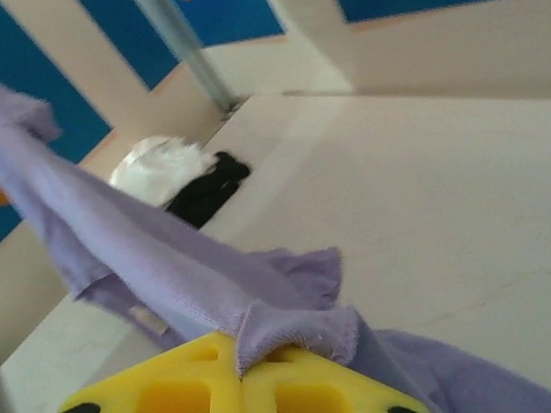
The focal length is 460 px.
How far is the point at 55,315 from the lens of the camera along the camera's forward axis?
2.497 feet

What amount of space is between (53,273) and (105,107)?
33.2 cm

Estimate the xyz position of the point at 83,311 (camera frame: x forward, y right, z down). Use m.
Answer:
(0.728, -0.314, 0.171)

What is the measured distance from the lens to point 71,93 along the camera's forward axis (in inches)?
31.60

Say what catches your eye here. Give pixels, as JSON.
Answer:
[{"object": "bunched hem", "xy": [298, 329]}, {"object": "cloth", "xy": [135, 242]}]

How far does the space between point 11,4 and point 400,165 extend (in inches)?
26.37

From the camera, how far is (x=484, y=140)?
563 mm

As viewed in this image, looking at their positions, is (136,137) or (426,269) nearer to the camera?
(426,269)

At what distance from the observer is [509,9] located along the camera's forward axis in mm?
520

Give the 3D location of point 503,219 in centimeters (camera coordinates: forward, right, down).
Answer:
(47.9, 22.9, 1.2)

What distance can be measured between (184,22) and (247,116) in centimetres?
23.0

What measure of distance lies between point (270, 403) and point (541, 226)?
46.4 centimetres

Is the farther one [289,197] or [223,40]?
[223,40]

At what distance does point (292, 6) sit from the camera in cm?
70.0

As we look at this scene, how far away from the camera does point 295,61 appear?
80.0cm

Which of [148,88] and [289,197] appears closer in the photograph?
[289,197]

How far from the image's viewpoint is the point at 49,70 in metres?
0.770

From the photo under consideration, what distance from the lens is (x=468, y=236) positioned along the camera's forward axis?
48.4cm
